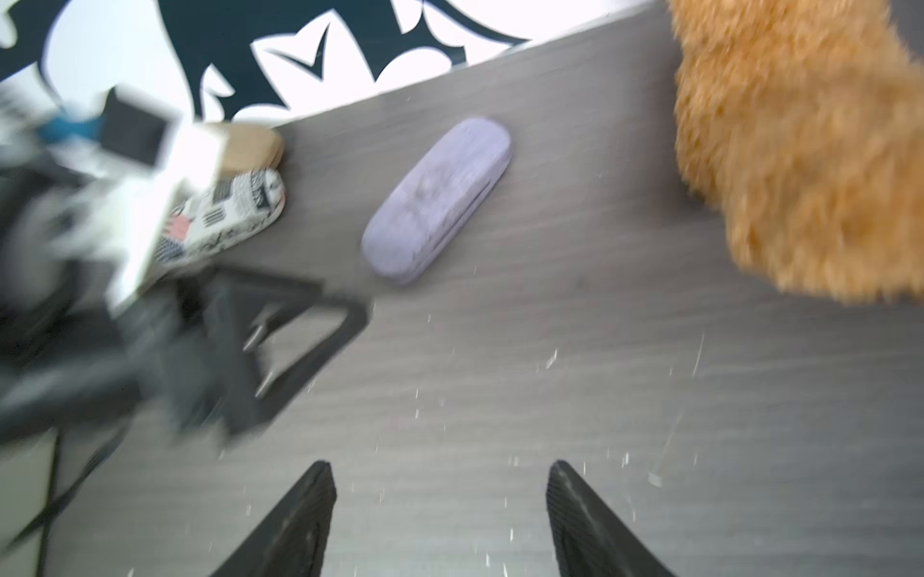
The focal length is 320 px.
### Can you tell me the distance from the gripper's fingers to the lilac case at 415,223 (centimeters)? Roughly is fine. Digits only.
22

